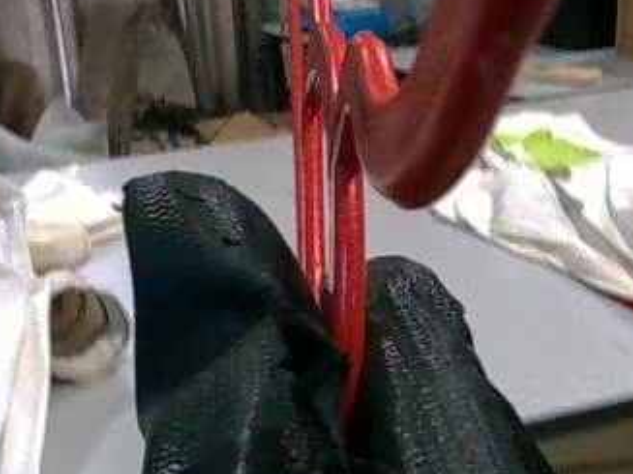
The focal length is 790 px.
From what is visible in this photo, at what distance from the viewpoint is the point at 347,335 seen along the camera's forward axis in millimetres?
80

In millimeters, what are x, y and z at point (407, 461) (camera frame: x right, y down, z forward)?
(7, 18, 64)

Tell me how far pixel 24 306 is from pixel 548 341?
302 mm

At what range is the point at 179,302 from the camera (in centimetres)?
7.6

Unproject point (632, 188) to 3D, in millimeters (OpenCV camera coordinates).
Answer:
(221, -35, 569)

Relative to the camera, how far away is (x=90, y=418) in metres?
0.41

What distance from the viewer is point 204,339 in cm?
7.2

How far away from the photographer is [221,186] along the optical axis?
0.288 ft

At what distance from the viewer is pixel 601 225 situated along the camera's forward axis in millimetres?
563

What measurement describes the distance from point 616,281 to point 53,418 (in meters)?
0.36

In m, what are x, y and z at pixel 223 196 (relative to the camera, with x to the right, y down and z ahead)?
(-0.010, -0.004, 0.086)

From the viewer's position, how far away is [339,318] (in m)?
0.08

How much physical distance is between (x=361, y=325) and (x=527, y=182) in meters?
0.61

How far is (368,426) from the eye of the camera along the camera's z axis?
2.74 inches

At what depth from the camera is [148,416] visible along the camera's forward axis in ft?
0.23

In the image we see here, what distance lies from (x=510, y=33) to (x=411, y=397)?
33 mm
